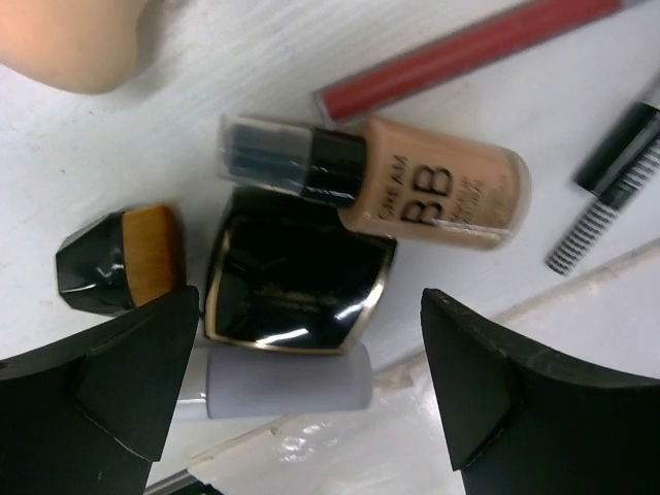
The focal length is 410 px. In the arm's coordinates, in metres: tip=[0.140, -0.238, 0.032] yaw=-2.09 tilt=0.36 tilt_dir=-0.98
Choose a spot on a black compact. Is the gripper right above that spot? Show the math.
Black compact: pixel (296, 284)
Where the gripper would land: (307, 294)
Gap right in the image ≈ -0.004 m
Gap up in the image ≈ 0.005 m
Image right, in the arm's axes = (cos(yaw), sin(yaw)) = (cos(-2.09), sin(-2.09)) = (-0.496, -0.868)
Image up, in the arm's axes = (-sin(yaw), cos(yaw)) = (0.868, -0.496)
Move = gap right * image right + gap up * image up = -0.004 * (-0.496, -0.868) + 0.005 * (0.868, -0.496) = (0.006, 0.001) m
New position = tip + move = (0.140, -0.238) + (0.006, 0.001) = (0.146, -0.237) m
Distance to move = sqrt(0.006^2 + 0.001^2) = 0.006 m
Lined up (within 0.02 m)? 0.006 < 0.02, so yes
